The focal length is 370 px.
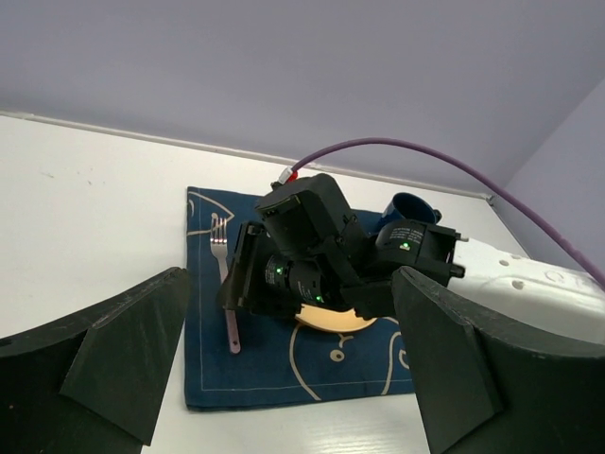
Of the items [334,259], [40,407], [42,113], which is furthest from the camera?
[42,113]

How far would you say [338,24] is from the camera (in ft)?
2.05

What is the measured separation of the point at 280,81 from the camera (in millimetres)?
679

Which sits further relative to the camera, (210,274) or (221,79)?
(221,79)

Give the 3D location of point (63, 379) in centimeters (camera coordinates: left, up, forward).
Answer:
(4.9, -3.0, 7.4)

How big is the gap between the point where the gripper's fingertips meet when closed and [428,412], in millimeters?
69

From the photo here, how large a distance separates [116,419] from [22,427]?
31mm

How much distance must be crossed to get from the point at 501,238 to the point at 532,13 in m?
0.47

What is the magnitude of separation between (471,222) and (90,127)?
0.82 m

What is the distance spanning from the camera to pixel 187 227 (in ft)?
1.82

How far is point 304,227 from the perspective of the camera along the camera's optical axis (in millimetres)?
302

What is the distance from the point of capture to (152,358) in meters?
0.12

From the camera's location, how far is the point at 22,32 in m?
0.55

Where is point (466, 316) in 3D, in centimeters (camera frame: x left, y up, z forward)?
(-4.0, -2.1, 9.1)

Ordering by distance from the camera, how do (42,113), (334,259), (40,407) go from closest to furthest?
(40,407)
(334,259)
(42,113)

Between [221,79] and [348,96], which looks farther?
[348,96]

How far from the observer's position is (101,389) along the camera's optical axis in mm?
87

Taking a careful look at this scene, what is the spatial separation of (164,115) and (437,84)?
538 mm

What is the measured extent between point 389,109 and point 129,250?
0.57 m

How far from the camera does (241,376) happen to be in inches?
16.74

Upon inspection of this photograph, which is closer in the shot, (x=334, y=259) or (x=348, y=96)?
(x=334, y=259)

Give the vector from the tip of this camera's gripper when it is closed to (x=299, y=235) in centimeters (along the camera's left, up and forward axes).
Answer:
(-0.1, 1.3, 15.7)

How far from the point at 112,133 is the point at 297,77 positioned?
1.154 ft

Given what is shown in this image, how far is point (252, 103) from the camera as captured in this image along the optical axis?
70.0cm

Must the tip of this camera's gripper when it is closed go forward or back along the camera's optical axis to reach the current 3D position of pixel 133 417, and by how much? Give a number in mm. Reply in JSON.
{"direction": "back", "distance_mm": 47}

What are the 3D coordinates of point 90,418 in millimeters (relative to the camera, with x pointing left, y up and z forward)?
(49, -42, 83)

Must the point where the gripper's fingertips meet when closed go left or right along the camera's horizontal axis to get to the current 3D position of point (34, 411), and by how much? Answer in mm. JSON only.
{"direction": "left", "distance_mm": 43}
